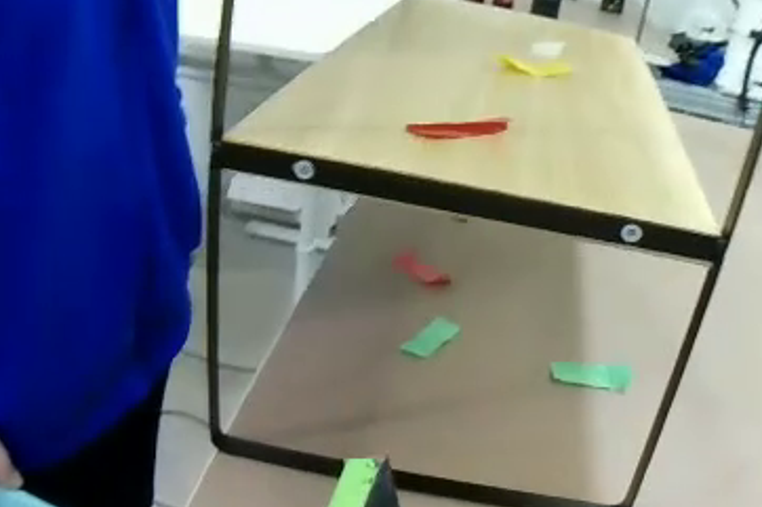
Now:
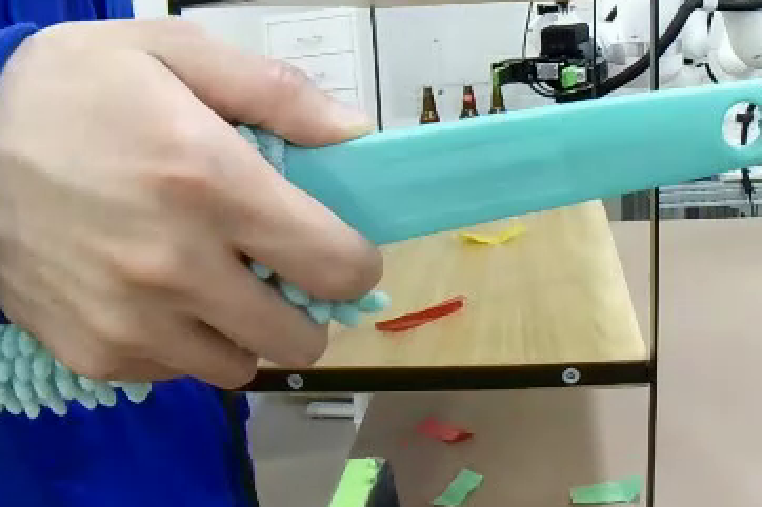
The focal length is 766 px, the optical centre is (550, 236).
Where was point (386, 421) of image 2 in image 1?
[358, 249]
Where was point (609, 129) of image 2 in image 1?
moved
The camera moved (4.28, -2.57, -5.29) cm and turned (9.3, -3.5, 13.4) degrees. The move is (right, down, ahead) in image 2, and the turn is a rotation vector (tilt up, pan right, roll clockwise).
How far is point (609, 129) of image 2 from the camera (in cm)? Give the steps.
In image 1: it moved, so can't triangulate
Estimated depth ≈ 20.9 cm
